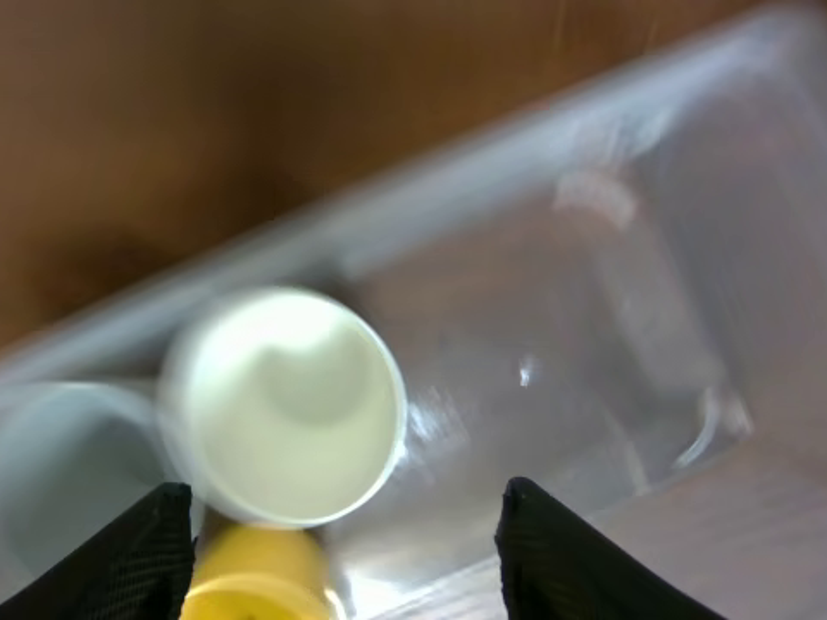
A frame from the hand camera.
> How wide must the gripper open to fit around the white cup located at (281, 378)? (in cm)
8.3
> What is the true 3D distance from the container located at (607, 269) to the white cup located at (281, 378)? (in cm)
17.9
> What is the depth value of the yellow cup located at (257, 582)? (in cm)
19.4
